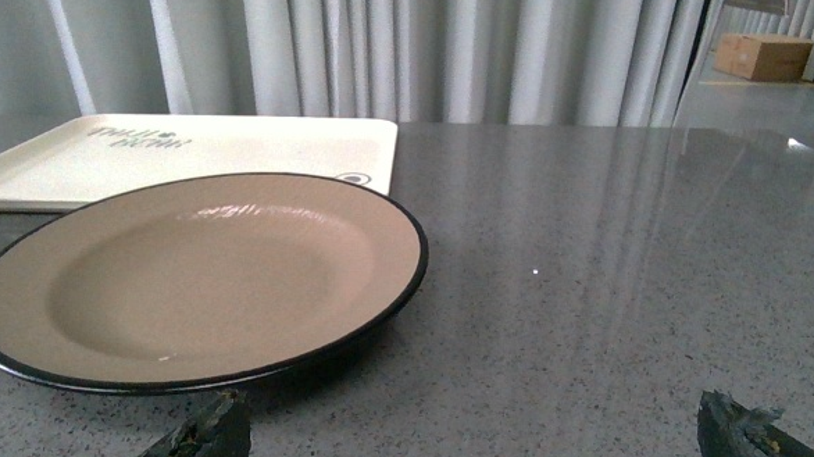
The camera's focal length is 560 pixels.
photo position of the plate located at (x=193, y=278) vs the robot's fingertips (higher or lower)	higher
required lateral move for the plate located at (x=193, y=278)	left
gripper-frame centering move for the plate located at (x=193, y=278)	left 14.2 cm, then down 9.3 cm
